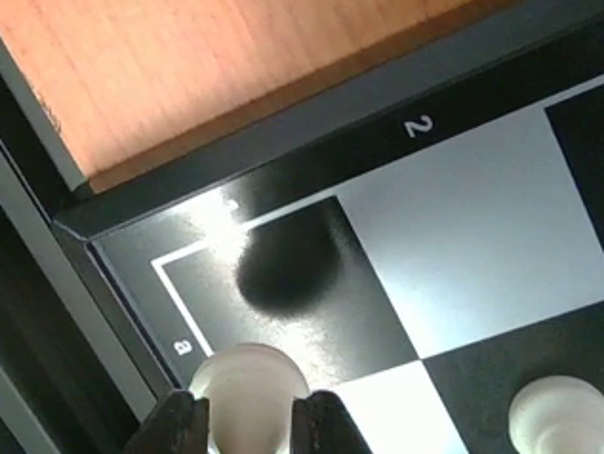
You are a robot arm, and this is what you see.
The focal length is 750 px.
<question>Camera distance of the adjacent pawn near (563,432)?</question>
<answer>It's about 11.6 cm away.</answer>
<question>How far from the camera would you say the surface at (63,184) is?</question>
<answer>The surface at (63,184) sits about 16.3 cm away.</answer>
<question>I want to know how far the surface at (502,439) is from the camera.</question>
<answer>Estimated at 12.8 cm.</answer>
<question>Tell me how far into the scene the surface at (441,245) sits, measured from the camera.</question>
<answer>I'd say 11.4 cm.</answer>
